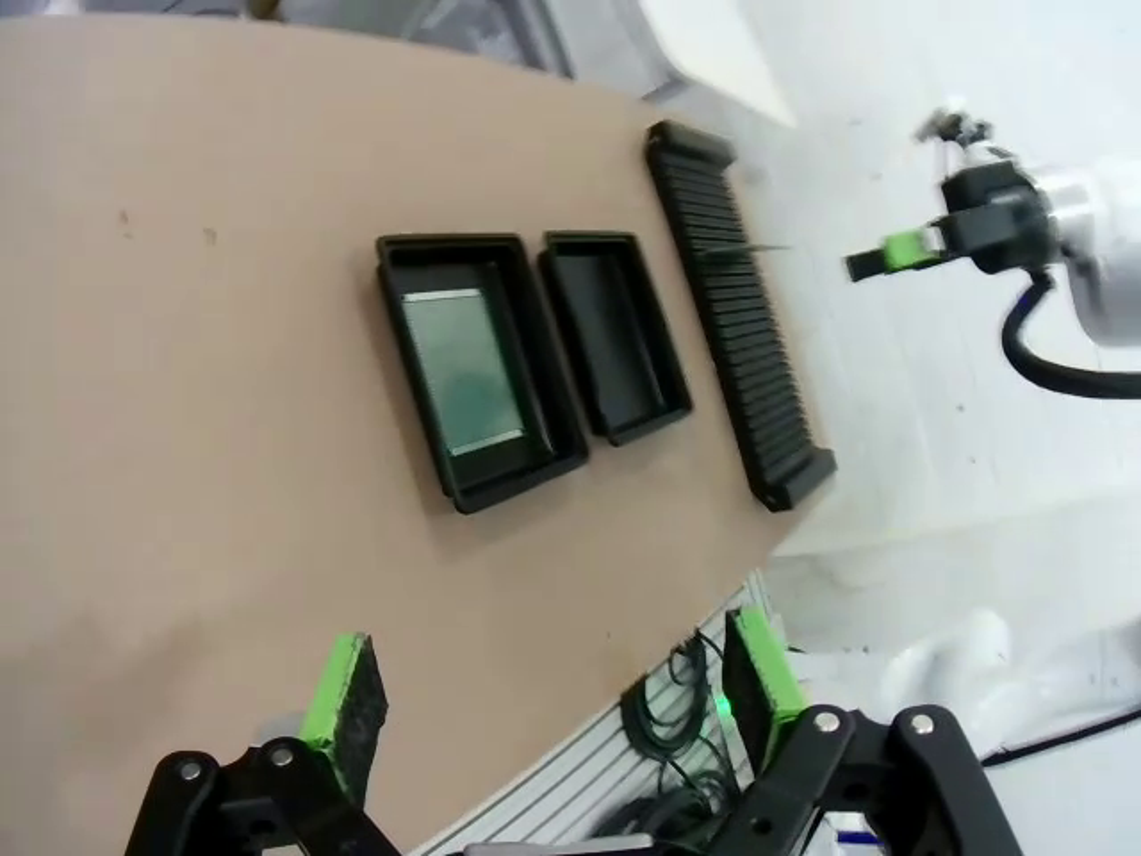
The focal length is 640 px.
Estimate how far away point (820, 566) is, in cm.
195.2
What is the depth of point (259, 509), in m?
0.334
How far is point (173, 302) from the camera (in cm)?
31.6
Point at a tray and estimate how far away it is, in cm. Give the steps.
Location: (460, 295)
Endpoints: (441, 235), (521, 490)
Size in the image = sqrt((521 - 441)^2 + (490 - 235)^2) = 267 px
Actual size ≈ 18.9 cm
Depth = focal length * actual size / size in the image = 640 * 18.9 / 267 = 45.3 cm
